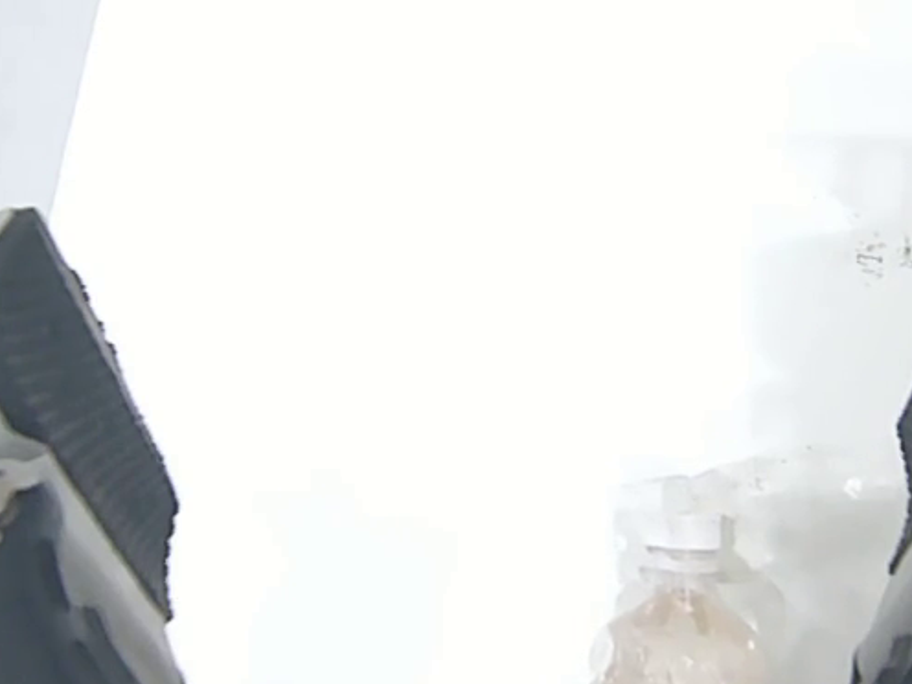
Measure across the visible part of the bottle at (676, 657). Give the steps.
True size ≈ 6.0 cm
Edge pixels: (606, 655), (764, 661)
Apparent size = √((764 - 606)² + (661 - 655)²) = 158 px
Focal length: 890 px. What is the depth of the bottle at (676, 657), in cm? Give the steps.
Depth = focal length · true size / apparent size = 890 · 6.0 / 158 = 33.8 cm
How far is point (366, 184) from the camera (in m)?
0.42
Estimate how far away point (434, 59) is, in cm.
43.4
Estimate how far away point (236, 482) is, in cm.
40.2
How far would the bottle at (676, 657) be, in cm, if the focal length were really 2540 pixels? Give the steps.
Depth = focal length · true size / apparent size = 2540 · 6.0 / 158 = 96.5 cm
